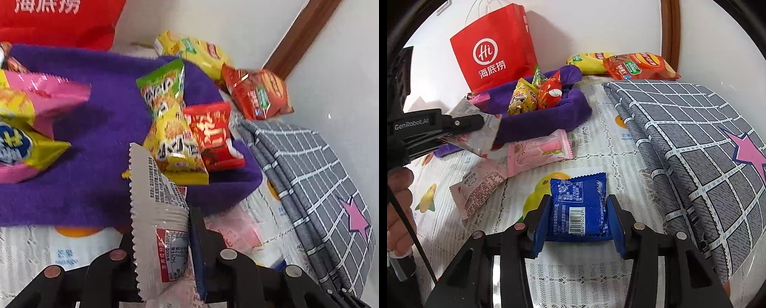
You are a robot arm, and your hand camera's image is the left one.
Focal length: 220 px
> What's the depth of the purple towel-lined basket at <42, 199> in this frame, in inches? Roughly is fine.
4 inches, roughly.
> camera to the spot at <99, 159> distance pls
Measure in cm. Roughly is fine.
18 centimetres, roughly.
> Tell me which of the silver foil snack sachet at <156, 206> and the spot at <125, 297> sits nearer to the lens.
The spot at <125, 297>, it seems.
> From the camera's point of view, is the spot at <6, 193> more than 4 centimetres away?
Yes
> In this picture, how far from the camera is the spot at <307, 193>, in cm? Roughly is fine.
I'd say 25 centimetres.
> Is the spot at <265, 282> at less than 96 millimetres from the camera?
Yes
